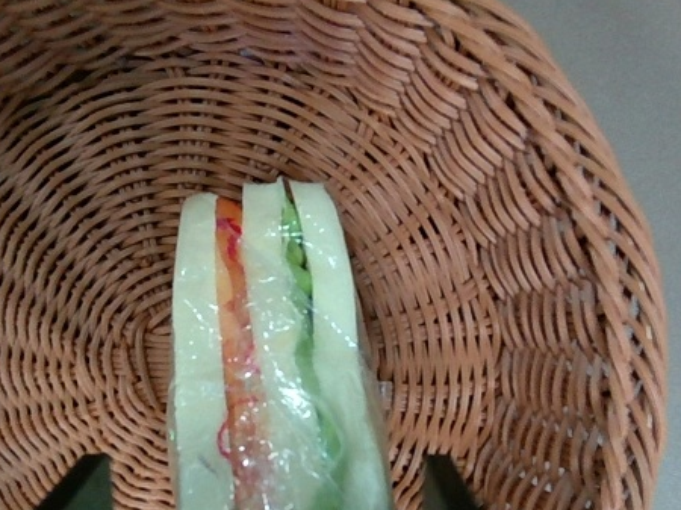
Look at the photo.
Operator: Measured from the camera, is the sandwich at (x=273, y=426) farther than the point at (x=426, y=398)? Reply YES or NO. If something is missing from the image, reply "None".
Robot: NO
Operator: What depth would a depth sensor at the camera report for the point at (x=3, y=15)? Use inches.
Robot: 7.1
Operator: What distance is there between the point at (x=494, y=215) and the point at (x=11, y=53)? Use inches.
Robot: 6.5
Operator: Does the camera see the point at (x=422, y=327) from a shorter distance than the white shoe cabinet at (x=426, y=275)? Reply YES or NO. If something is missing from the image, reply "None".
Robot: None
